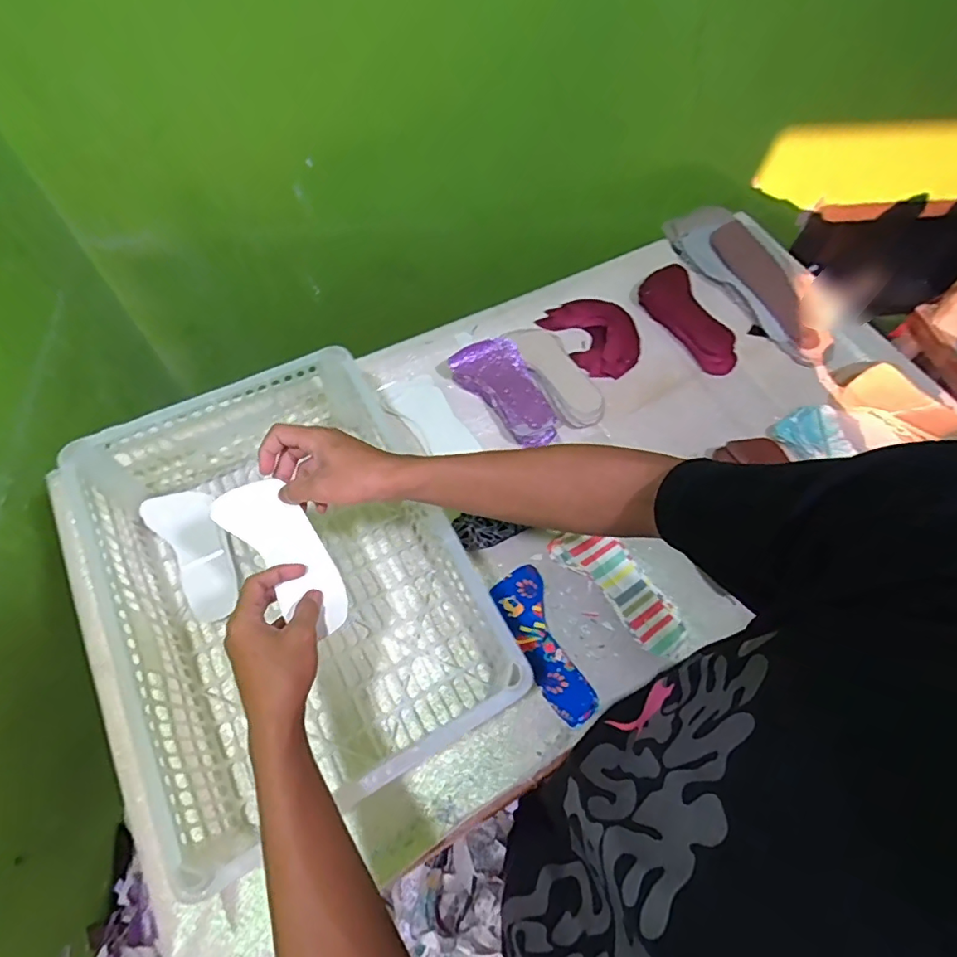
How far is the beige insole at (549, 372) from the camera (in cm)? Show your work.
Endpoints: (529, 329), (593, 425)
Physical size ≈ 17.1 cm
Size in pixels = √((593 − 529)² + (425 − 329)²) = 115 px
Focal length ≈ 540 px
Depth = focal length × physical size ÷ size in pixels = 540 × 17.1 ÷ 115 = 80.3 cm
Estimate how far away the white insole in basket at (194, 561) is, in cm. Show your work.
Endpoints: (159, 496), (225, 619)
Physical size ≈ 16.7 cm
Size in pixels = √((225 − 159)² + (619 − 496)²) = 140 px
Depth = focal length × physical size ÷ size in pixels = 540 × 16.7 ÷ 140 = 64.4 cm
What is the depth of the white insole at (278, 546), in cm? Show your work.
Endpoints: (238, 487), (340, 628)
Physical size ≈ 15.7 cm
Size in pixels = √((340 − 238)² + (628 − 487)²) = 174 px
Depth = focal length × physical size ÷ size in pixels = 540 × 15.7 ÷ 174 = 48.7 cm
